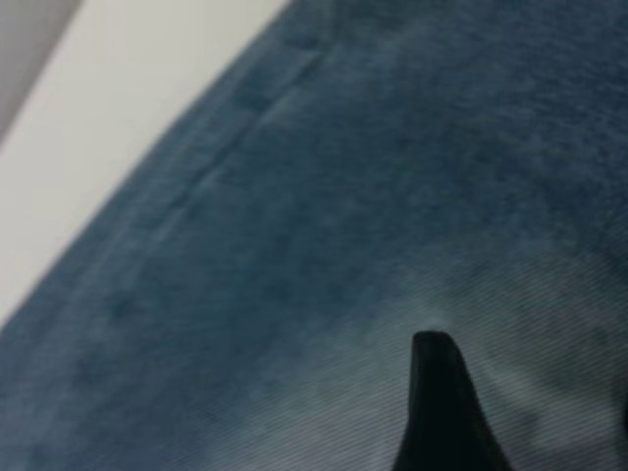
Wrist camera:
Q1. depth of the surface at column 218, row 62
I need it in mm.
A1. 245 millimeters.

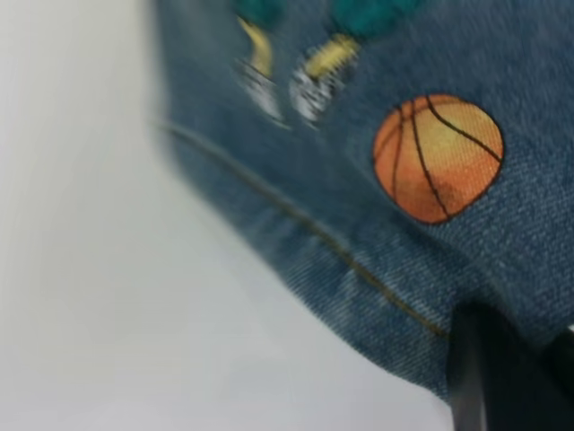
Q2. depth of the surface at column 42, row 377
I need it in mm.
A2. 303 millimeters.

